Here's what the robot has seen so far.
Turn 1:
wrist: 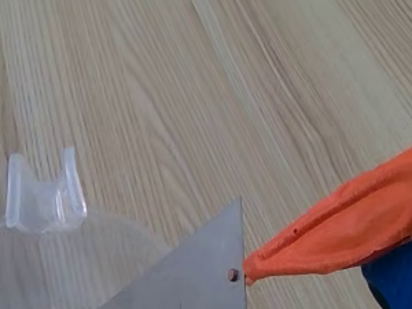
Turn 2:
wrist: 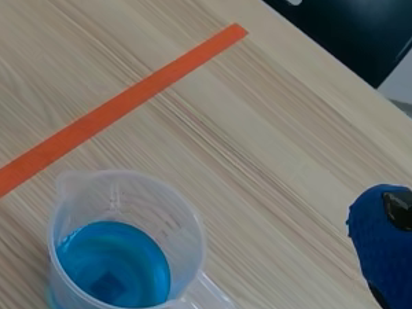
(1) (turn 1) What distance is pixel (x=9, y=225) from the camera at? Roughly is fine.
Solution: About 0.20 m
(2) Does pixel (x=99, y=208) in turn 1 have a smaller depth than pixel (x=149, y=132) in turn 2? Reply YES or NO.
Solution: YES
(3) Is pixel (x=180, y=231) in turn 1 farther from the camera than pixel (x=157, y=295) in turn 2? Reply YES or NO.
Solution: NO
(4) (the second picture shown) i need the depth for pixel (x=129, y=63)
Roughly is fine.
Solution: About 0.52 m
